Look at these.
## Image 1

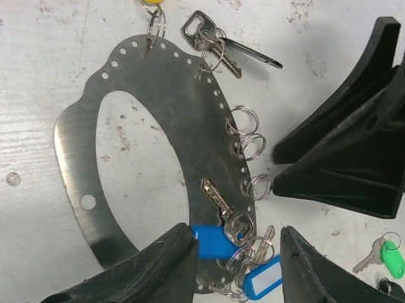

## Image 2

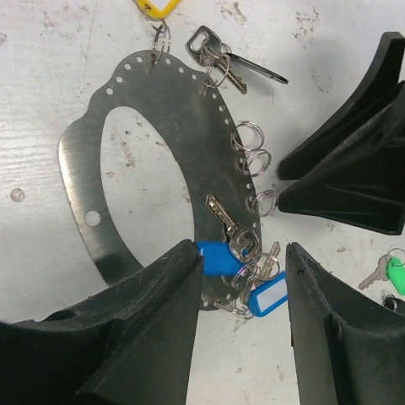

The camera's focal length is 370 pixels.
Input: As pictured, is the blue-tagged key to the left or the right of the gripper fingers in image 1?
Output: right
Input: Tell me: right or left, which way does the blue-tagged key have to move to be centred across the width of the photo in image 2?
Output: left
